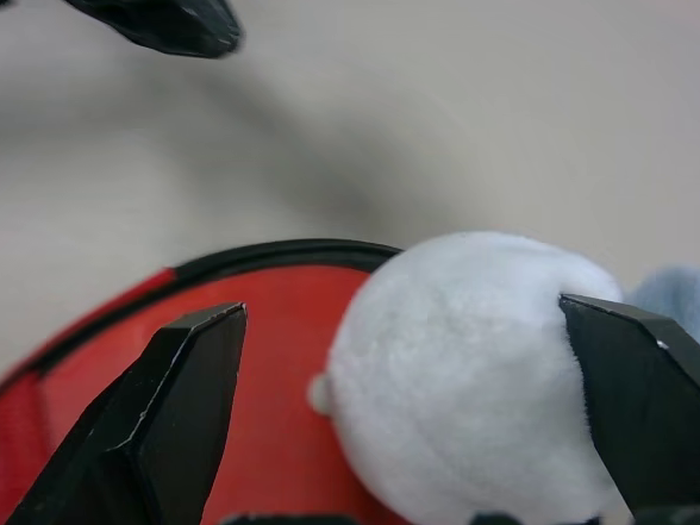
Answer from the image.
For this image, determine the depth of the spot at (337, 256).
Roughly 188 millimetres from the viewpoint.
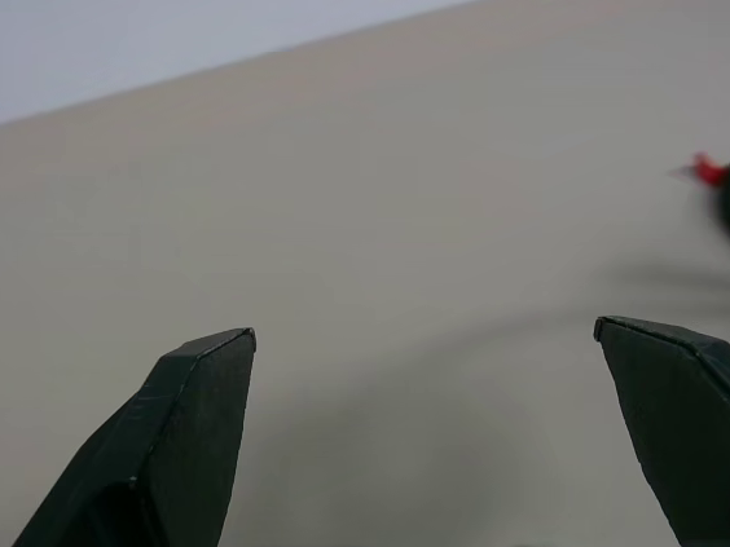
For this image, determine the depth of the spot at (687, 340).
Roughly 76 millimetres from the viewpoint.
